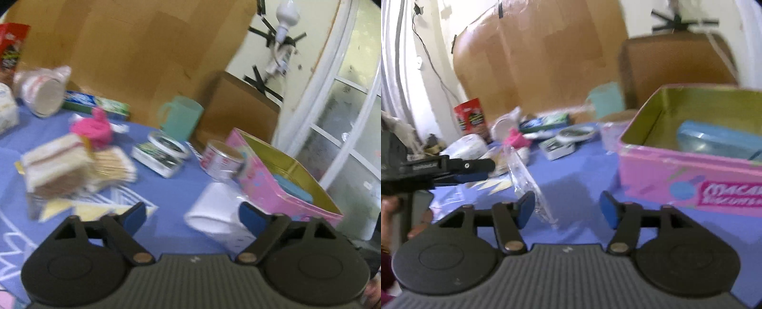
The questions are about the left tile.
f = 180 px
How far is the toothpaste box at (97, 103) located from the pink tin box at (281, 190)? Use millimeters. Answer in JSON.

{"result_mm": 421}

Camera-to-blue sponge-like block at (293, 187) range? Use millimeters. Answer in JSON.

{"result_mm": 363}

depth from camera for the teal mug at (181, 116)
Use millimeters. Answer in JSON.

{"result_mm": 419}

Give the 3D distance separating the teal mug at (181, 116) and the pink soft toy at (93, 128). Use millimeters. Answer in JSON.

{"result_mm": 245}

